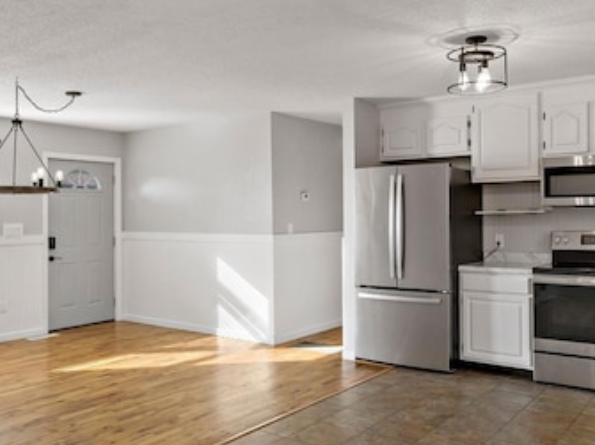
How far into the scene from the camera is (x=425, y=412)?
13.4 feet

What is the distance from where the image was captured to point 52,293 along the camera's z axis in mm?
7131

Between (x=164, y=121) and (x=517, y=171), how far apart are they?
3.82 metres

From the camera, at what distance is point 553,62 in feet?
14.0

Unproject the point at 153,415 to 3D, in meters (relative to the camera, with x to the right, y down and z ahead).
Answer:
(-0.94, 1.27, 4.12)

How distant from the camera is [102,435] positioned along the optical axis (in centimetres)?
376

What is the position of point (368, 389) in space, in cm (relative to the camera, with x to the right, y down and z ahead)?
(53, 124, 466)

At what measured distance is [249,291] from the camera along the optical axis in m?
6.53

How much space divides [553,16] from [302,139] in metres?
3.73

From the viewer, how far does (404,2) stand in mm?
3076

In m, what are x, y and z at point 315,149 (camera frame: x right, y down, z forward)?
(0.20, -0.82, 6.94)

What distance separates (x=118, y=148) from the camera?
776 cm

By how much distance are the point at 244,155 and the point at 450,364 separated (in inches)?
119

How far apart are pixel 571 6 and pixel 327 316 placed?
4.64 meters

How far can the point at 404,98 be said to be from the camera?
18.1ft

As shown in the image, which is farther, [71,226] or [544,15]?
[71,226]

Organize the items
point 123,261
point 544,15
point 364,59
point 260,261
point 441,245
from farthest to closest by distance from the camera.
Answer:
1. point 123,261
2. point 260,261
3. point 441,245
4. point 364,59
5. point 544,15

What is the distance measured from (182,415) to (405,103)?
3.29m

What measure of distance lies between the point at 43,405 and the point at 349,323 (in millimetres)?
2588

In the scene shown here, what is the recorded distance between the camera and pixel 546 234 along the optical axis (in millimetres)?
5184

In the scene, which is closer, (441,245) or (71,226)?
(441,245)

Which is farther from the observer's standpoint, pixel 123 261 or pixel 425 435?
pixel 123 261

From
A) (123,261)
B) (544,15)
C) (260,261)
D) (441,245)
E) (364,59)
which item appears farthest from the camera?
(123,261)
